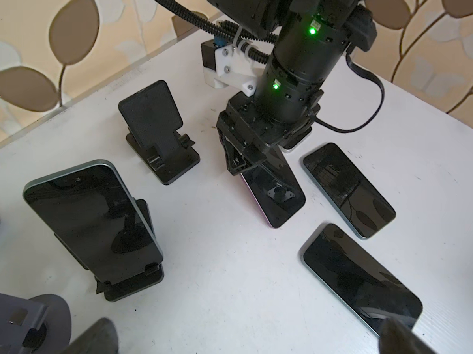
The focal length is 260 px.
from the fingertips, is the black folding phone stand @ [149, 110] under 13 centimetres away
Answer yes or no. No
